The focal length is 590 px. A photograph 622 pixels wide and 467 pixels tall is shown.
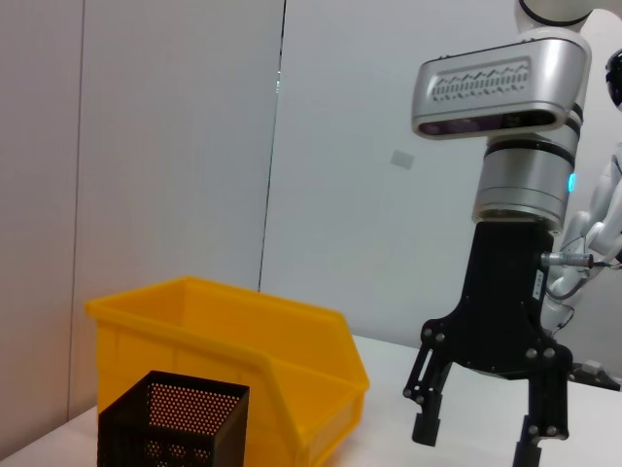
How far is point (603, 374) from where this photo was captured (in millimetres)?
2206

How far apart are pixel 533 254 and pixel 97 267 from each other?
1.311 feet

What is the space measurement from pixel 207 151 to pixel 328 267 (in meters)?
0.279

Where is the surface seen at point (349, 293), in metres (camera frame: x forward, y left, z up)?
(0.900, -0.068, -0.088)

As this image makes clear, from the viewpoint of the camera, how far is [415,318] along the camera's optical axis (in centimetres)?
87.4

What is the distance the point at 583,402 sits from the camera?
0.706 m

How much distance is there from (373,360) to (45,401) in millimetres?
404

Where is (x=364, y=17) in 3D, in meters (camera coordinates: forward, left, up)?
(0.845, -0.086, 0.310)

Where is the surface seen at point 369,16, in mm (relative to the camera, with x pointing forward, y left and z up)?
(843, -92, 311)

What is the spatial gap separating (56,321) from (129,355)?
3.22 inches

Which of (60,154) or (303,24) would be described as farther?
(303,24)

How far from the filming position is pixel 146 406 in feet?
1.317

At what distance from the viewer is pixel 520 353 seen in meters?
0.333

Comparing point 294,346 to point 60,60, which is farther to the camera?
point 294,346

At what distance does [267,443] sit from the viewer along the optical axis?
0.444 meters

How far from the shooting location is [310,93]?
0.881 m

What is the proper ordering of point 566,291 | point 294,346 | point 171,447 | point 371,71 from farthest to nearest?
point 566,291 > point 371,71 > point 294,346 > point 171,447

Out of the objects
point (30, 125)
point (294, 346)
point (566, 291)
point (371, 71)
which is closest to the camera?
point (30, 125)

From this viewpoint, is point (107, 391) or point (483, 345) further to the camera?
point (107, 391)

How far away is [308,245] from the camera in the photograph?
91.1 centimetres

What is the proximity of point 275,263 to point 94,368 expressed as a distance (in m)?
0.388

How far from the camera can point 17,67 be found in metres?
0.452

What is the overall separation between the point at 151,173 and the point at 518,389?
503 mm
